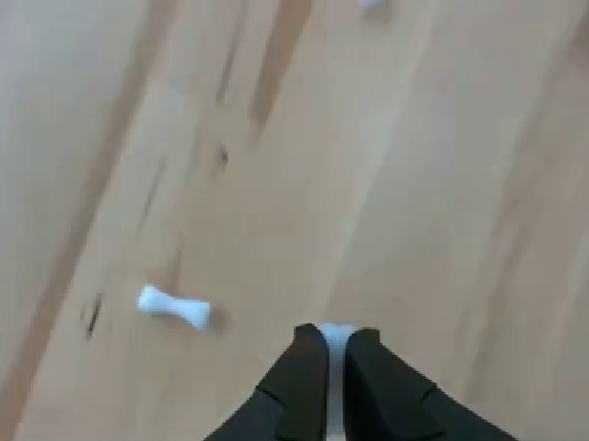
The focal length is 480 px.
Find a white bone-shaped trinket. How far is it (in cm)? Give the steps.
Location: (173, 308)
Endpoints: (138, 296), (209, 318)
Span in pixels = √((209 - 138)² + (318 - 296)²) = 74 px
True span ≈ 2.5 cm
Distance from the camera = focal length × true span / span in pixels = 480 × 2.5 / 74 = 16.2 cm
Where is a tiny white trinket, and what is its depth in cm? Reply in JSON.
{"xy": [333, 336], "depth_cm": 9.8}
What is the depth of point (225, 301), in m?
0.167
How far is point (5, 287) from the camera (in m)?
0.160
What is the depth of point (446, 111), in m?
0.169
